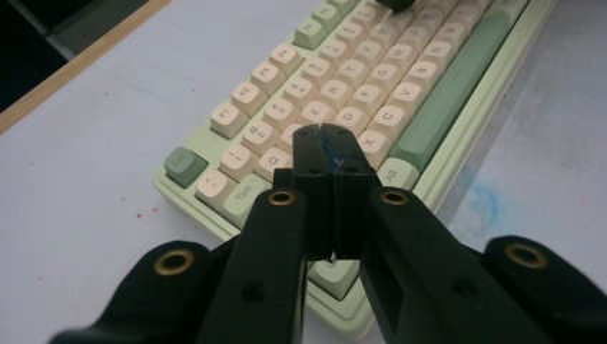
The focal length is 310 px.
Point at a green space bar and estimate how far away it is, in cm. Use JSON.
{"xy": [418, 144], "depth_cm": 15.1}
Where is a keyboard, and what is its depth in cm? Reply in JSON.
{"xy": [395, 75], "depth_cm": 17.8}
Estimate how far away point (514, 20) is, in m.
0.188
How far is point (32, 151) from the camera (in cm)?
28.3
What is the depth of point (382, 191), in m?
0.081
